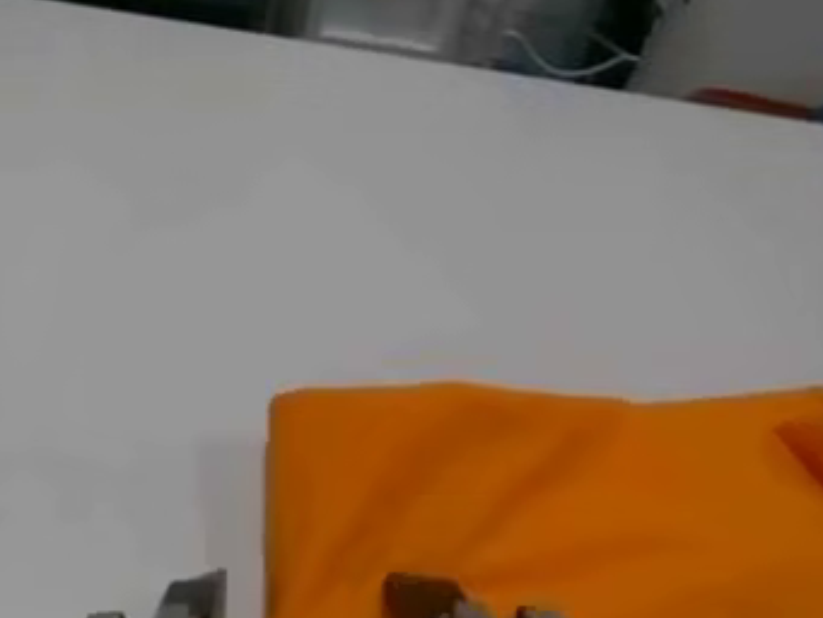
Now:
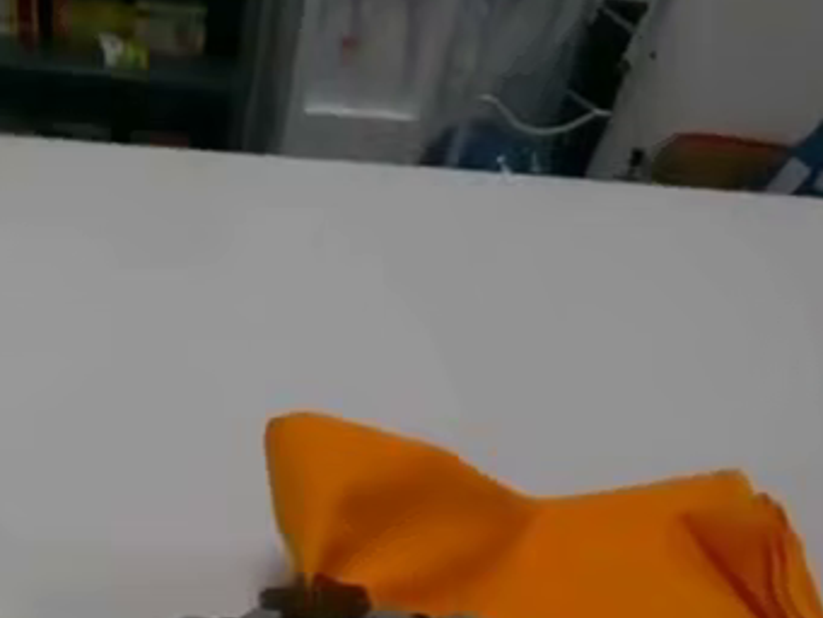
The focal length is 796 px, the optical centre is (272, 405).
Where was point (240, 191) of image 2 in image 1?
[267, 73]
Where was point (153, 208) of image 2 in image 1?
[173, 81]
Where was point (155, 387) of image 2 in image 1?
[173, 259]
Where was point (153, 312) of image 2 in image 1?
[171, 184]
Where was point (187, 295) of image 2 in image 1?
[209, 170]
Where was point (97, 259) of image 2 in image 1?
[111, 126]
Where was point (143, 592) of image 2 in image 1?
[156, 469]
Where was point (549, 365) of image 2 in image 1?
[599, 272]
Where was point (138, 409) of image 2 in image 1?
[154, 279]
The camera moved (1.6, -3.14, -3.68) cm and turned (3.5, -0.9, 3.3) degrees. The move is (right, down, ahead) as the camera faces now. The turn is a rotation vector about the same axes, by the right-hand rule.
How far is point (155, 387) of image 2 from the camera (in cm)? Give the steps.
Same point in image 1: (173, 259)
Lens distortion: small
Corrected for the turn = (173, 259) rotated by (-3.5, 0.9, -3.3) degrees = (180, 314)
Disparity in y = 314 - 387 = -73 px
Pixels from centre = 314 - 405 = -91 px
Depth = (focal length · move down - pixels from centre · move ahead) / disparity = (796 · (-3.14) - (-91) · (-3.68)) / (-73) = (-2499.44 - 334.88) / (-73) = -2834.32 / (-73) = 38.8 cm
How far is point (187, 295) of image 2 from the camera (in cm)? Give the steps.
Same point in image 1: (209, 170)
Lens distortion: small
Corrected for the turn = (209, 170) rotated by (-3.5, 0.9, -3.3) degrees = (211, 226)
Disparity in y = 226 - 295 = -69 px
Pixels from centre = 226 - 405 = -179 px
Depth = (focal length · move down - pixels from centre · move ahead) / disparity = (796 · (-3.14) - (-179) · (-3.68)) / (-69) = (-2499.44 - 658.72) / (-69) = -3158.16 / (-69) = 45.8 cm
